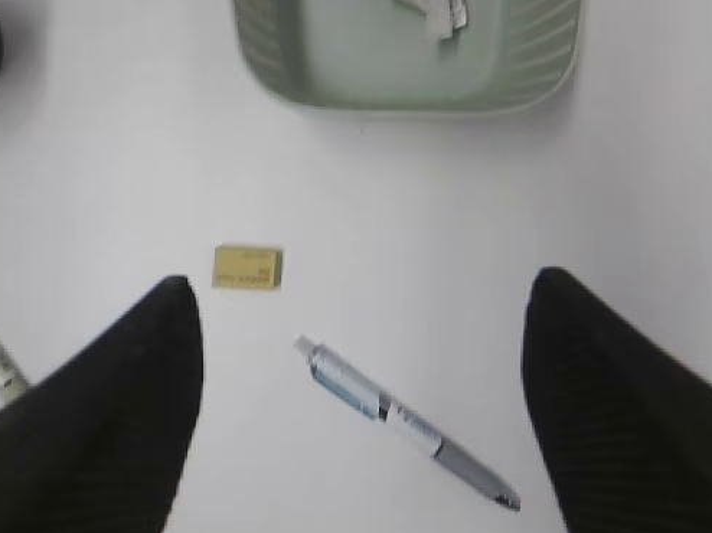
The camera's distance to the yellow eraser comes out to 367 mm.
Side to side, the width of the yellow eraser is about 21 mm.
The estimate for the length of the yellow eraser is 33 mm.
